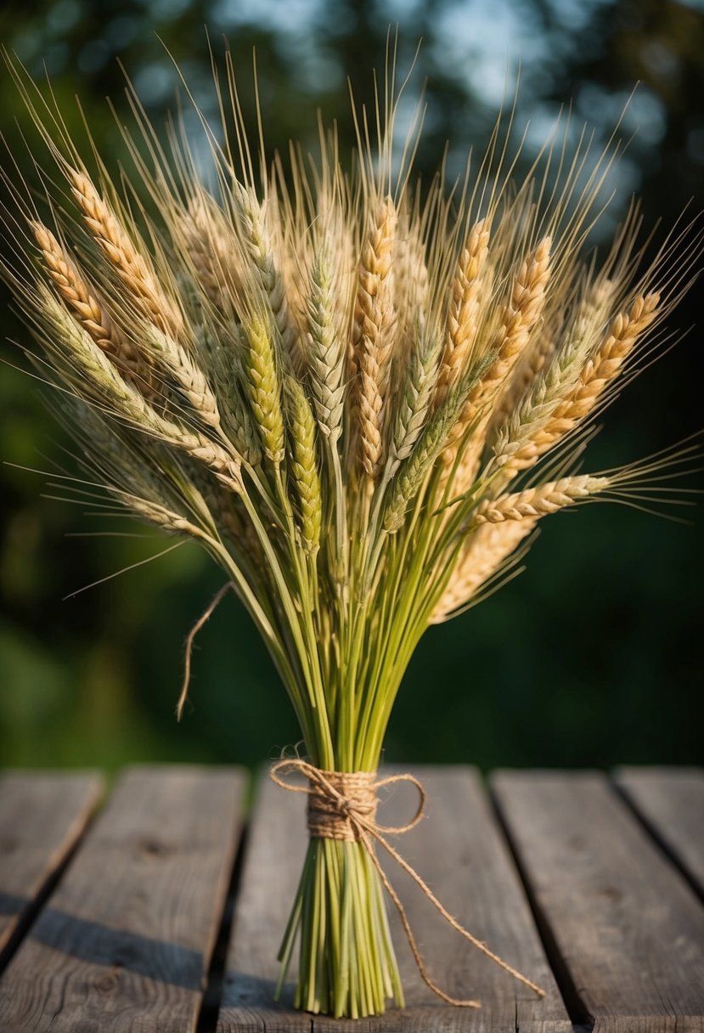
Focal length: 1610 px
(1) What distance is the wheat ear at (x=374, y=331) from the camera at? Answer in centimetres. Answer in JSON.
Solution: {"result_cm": 53.3}
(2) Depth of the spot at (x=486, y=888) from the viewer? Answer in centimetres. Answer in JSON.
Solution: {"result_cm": 73.3}
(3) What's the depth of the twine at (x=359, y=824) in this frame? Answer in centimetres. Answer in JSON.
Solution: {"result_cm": 58.6}
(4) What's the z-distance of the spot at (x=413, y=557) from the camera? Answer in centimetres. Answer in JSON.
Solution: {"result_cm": 57.5}
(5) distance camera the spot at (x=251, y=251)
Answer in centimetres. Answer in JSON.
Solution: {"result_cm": 54.6}
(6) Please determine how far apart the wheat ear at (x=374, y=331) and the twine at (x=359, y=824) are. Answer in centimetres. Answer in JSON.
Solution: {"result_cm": 18.1}
